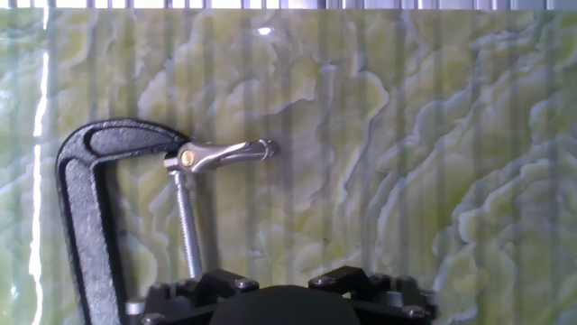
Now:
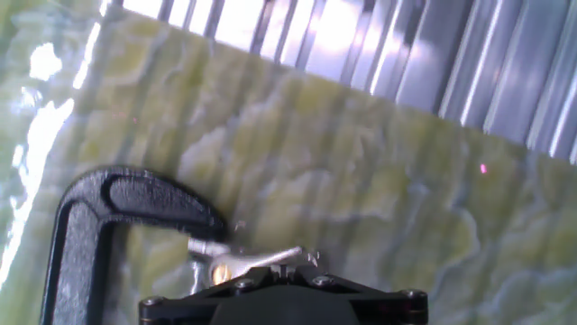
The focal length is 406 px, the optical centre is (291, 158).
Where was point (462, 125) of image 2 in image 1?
[344, 8]
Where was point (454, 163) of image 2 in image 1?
[348, 40]
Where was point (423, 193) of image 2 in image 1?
[332, 70]
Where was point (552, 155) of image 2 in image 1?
[420, 7]
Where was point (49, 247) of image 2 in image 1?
[59, 208]
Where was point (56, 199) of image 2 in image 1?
[52, 166]
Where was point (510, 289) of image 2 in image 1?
[423, 120]
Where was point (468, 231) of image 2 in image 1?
[376, 87]
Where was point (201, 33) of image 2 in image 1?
[123, 7]
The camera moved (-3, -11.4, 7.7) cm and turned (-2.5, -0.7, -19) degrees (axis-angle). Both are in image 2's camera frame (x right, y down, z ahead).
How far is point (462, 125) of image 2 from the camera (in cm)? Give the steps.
Match in image 1: (344, 8)
Lens distortion: small
Without the rotation = (344, 8) rotated by (2.5, 0.7, 19) degrees = (400, 14)
Shift in y = 14 - 125 = -111 px
Pixels from centre = 14 - 158 = -144 px
Depth = (focal length * move down - pixels from centre * move ahead) / shift = (406 * (-11.4) - (-144) * 7.7) / (-111) = (-4628.4 - (-1108.8)) / (-111) = -3519.6 / (-111) = 31.7 cm
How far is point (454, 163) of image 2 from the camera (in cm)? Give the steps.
Match in image 1: (348, 40)
Lens distortion: small
Without the rotation = (348, 40) rotated by (2.5, 0.7, 19) degrees = (393, 47)
Shift in y = 47 - 163 = -116 px
Pixels from centre = 47 - 158 = -111 px
Depth = (focal length * move down - pixels from centre * move ahead) / shift = (406 * (-11.4) - (-111) * 7.7) / (-116) = (-4628.4 - (-854.7)) / (-116) = -3773.7 / (-116) = 32.5 cm
